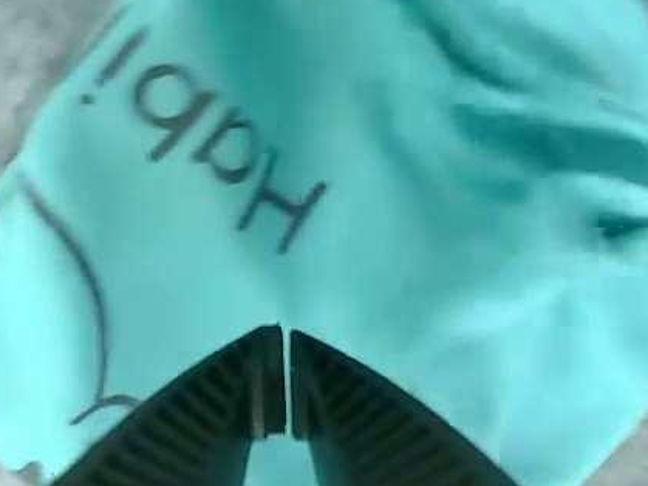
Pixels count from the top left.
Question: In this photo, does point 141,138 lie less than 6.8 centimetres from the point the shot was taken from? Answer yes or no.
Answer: No.

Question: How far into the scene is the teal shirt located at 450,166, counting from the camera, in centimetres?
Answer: Around 15.4 centimetres.

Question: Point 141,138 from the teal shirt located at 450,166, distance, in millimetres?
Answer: Around 68 millimetres.

